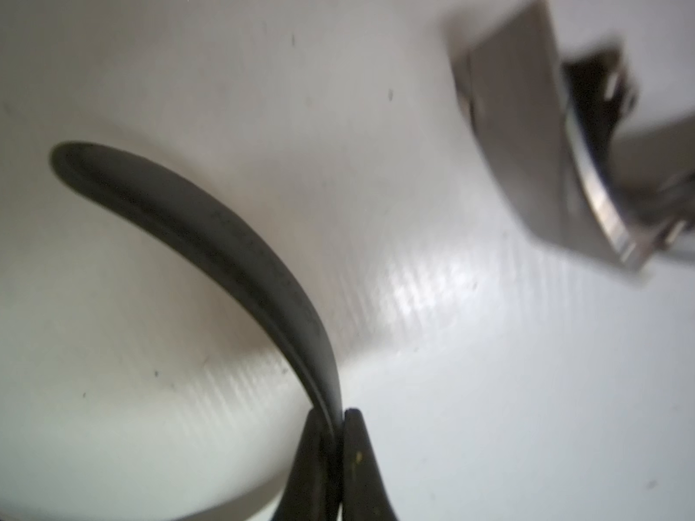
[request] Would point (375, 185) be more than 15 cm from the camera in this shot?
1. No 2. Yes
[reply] 1
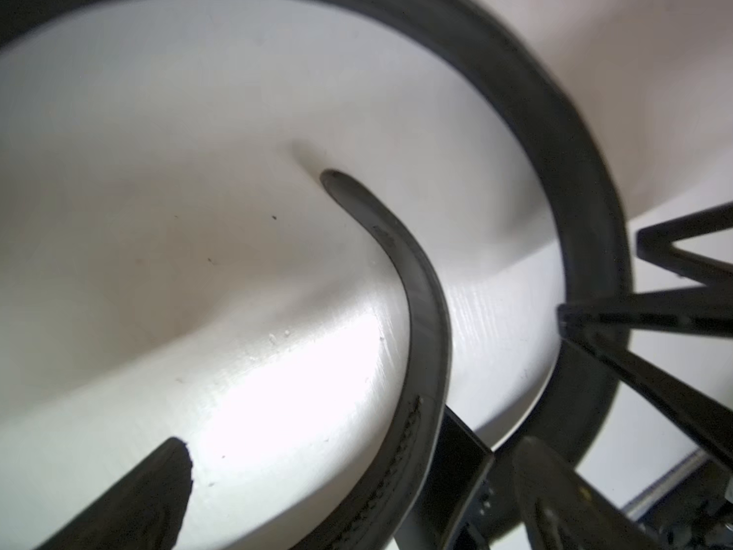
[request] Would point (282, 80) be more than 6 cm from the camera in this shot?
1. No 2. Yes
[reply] 2
